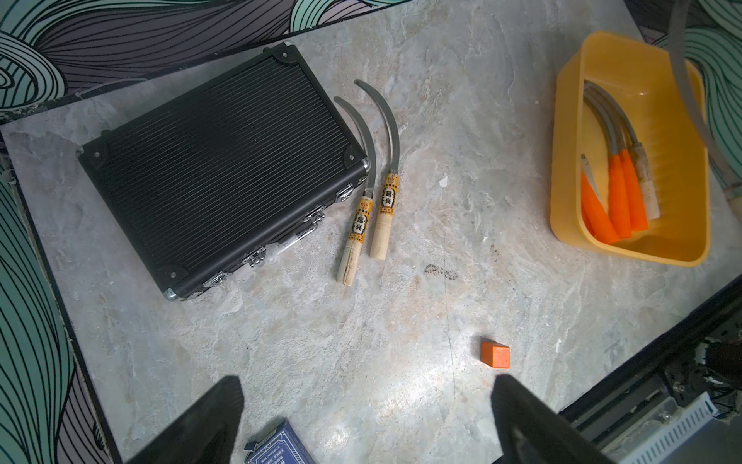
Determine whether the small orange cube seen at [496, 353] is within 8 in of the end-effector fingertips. No
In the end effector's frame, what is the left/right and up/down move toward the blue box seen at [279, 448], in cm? Left 11.2 cm; down 29.4 cm
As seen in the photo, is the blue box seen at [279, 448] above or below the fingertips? Below
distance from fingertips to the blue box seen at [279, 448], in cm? 33.7 cm
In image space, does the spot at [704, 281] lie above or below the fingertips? Above
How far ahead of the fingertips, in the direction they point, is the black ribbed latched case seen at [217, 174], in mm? 260 mm
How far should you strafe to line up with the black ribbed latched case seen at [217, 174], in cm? Left 18.5 cm
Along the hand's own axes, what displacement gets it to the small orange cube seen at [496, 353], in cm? Right 19.4 cm; down 23.2 cm; forward 20.9 cm
